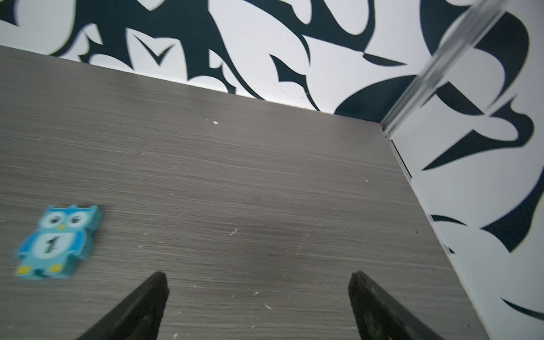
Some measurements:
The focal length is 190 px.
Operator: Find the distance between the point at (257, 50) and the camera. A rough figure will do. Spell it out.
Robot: sixteen inches
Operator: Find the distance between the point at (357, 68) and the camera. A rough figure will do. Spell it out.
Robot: seventeen inches
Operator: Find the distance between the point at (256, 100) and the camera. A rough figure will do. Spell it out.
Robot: eighteen inches
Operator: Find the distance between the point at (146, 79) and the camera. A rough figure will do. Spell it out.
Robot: seventeen inches
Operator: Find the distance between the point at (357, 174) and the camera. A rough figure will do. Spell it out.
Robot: fourteen inches
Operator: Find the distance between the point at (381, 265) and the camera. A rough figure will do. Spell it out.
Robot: eleven inches
